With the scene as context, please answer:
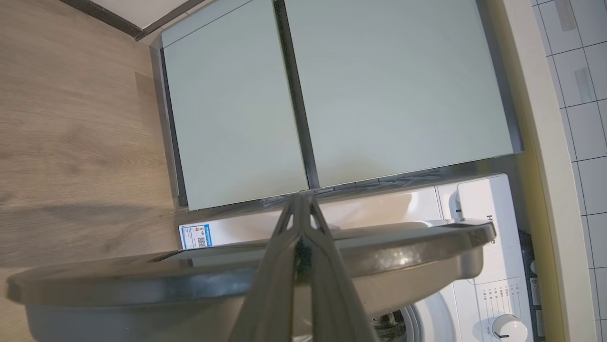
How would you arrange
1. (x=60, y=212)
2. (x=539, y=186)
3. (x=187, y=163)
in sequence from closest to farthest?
1. (x=539, y=186)
2. (x=60, y=212)
3. (x=187, y=163)

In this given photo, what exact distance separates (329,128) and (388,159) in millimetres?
146

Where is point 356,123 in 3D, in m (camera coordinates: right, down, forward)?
(0.119, -0.093, 0.507)

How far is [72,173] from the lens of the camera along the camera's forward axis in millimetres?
514

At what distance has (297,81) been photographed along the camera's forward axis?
22.12 inches

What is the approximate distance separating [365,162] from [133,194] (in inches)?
24.53

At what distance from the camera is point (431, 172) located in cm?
48.4

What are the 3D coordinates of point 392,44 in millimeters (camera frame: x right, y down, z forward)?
(195, -261, 490)

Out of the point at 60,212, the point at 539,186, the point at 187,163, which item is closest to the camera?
the point at 539,186

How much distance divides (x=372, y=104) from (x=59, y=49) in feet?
2.60

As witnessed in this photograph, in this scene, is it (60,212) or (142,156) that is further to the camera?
(142,156)

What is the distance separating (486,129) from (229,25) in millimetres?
671

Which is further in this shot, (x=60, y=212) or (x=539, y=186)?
(x=60, y=212)

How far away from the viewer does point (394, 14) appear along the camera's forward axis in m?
0.49

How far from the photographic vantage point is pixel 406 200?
45.3 cm

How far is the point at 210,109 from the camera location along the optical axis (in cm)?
65.2

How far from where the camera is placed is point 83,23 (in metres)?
0.62

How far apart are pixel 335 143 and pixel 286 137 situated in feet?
0.40

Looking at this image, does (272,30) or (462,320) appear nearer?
(462,320)

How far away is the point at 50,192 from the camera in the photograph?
46.8cm

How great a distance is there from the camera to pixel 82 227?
0.50m

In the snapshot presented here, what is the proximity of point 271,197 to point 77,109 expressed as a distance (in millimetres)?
541

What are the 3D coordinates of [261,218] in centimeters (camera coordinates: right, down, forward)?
(-10.1, 13.2, 58.0)
